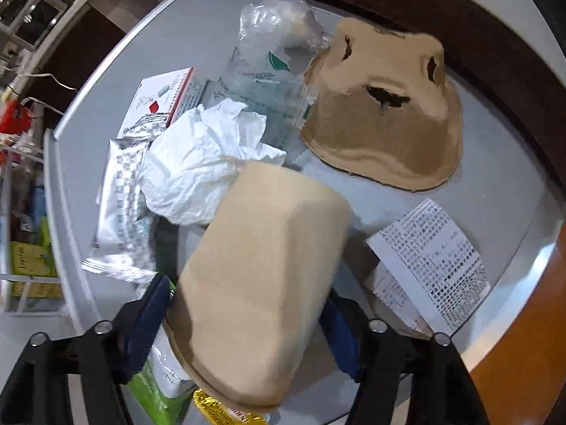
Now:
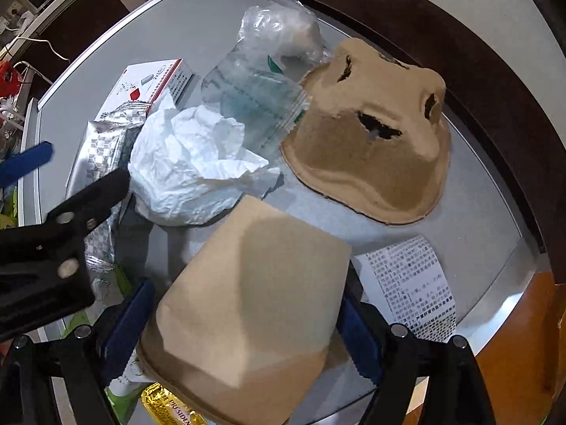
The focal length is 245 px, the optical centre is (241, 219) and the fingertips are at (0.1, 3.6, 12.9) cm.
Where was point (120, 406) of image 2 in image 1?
[174, 407]
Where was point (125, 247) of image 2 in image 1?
[165, 254]
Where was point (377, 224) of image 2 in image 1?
[403, 193]
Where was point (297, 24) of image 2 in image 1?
[292, 15]
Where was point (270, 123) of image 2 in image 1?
[282, 124]
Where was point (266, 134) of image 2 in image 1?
[281, 134]
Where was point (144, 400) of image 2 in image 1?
[196, 401]
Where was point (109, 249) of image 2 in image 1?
[149, 259]
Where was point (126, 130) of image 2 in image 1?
[148, 143]
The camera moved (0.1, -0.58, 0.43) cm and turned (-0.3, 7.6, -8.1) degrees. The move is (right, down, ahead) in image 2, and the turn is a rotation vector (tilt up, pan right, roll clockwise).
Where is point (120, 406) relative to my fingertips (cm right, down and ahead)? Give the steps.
Same point in image 1: (174, 407)
Lens distortion: too large to triangulate
Depth ≈ 11.8 cm
Right of the camera ≈ -8.5 cm
Down from the camera ≈ 13.1 cm
Offset = (right, down, depth) - fingertips = (-8.5, 13.1, 11.8) - (0.1, 3.6, 12.9) = (-8.6, 9.5, -1.1) cm
If I closed now, would that point be between the fingertips? no
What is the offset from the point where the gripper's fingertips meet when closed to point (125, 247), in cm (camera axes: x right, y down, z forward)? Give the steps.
Same point in image 1: (165, 254)
Lens distortion: small
Without the rotation = (165, 254) rotated by (0.3, -7.6, 8.1) degrees = (123, 241)
Shift in y = 241 - 247 = -6 px, too small to triangulate
Depth ≈ 15.5 cm
Right of the camera ≈ -8.0 cm
Down from the camera ≈ 1.9 cm
Offset = (right, down, depth) - fingertips = (-8.0, 1.9, 15.5) - (0.1, 3.6, 12.9) = (-8.1, -1.7, 2.6) cm
If I closed now, would that point be between the fingertips? no
